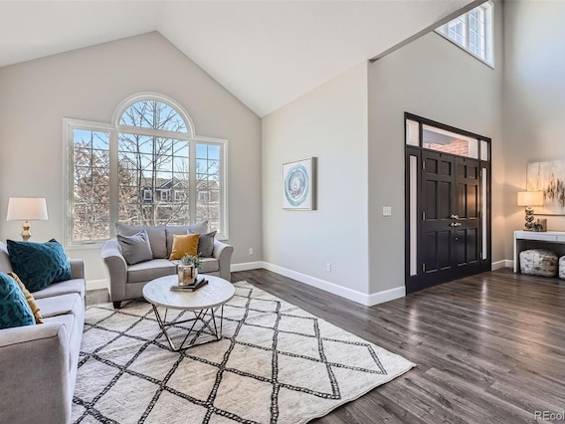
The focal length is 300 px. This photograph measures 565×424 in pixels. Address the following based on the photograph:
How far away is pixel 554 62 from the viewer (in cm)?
537

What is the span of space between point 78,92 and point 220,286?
144 inches

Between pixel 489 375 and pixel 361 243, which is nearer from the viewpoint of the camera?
pixel 489 375

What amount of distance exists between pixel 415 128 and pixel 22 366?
15.0ft

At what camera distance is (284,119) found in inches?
201

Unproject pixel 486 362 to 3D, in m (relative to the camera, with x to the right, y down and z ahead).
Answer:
(1.56, 1.15, 2.27)

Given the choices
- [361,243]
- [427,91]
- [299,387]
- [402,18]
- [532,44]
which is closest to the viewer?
[299,387]

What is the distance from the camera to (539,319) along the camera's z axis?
3134 mm

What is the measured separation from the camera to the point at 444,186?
4.59 metres

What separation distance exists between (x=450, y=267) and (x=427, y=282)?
28.0 inches

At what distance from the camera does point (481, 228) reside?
540 cm

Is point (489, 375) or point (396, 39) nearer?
point (489, 375)

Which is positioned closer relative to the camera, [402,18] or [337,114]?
[402,18]

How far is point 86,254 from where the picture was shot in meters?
4.27

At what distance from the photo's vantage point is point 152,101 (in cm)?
482

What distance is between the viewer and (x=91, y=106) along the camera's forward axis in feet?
14.1

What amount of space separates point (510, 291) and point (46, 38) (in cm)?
702

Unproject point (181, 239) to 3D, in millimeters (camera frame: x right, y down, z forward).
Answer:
(-1415, 383, 4139)

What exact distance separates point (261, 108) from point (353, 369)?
462 centimetres

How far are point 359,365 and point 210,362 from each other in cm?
112

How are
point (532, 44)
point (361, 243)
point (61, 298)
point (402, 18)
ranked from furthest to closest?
point (532, 44) > point (361, 243) > point (402, 18) > point (61, 298)

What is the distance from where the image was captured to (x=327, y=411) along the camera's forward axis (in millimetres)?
1711

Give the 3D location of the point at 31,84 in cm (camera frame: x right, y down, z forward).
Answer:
(-337, -172, 395)
